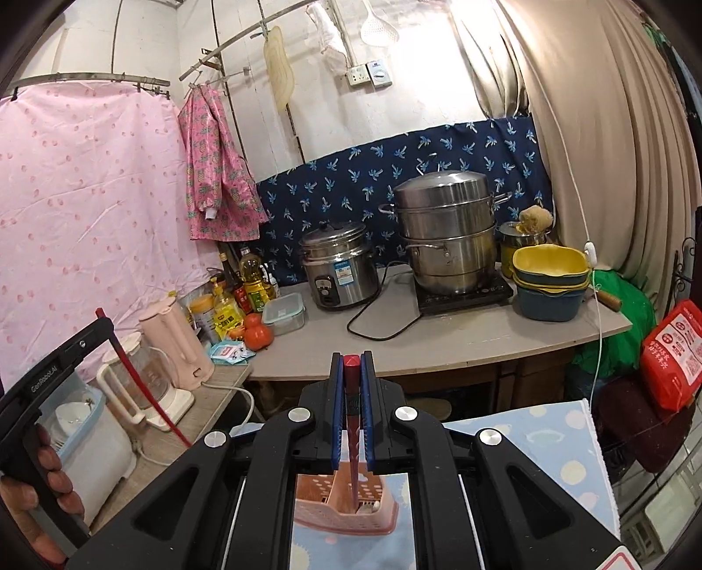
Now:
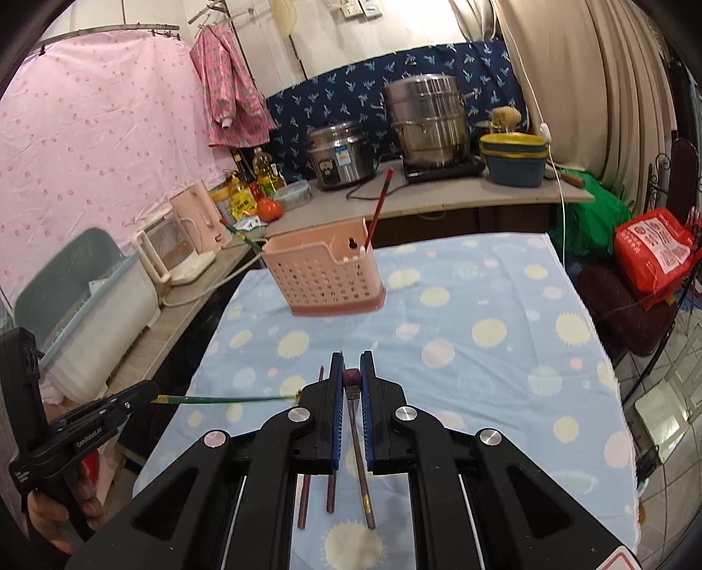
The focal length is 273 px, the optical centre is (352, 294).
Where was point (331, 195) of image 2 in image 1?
[330, 320]
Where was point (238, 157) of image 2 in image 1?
[223, 255]
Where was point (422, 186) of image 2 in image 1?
[439, 321]
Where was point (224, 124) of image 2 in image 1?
[207, 215]
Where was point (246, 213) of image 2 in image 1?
[231, 332]
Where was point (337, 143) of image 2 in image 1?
[337, 257]
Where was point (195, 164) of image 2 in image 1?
[175, 259]
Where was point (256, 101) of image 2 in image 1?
[244, 188]
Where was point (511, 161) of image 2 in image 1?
[549, 296]
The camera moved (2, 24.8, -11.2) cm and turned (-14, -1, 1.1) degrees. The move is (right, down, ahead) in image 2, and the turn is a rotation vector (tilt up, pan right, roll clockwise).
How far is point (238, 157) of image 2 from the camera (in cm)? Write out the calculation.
Match in image 1: (223, 255)
Lens distortion: too large to triangulate
Estimated depth ≈ 105.3 cm
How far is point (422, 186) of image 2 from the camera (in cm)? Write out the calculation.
Match in image 1: (439, 321)
Lens distortion: too large to triangulate
Estimated depth ≈ 82.7 cm
